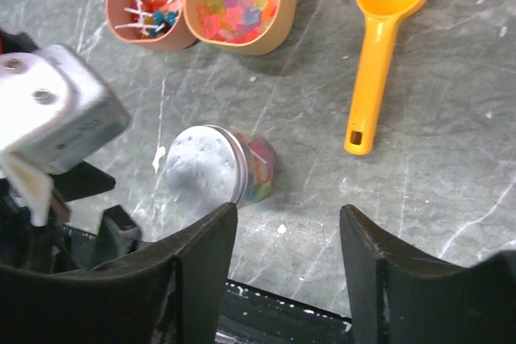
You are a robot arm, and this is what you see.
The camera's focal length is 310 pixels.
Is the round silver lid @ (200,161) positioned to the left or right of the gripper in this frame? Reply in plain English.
Relative to the end effector, the round silver lid @ (200,161) falls on the left.
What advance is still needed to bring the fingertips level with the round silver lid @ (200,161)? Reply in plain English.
The fingertips would draw level with the round silver lid @ (200,161) after a forward move of 0.100 metres.
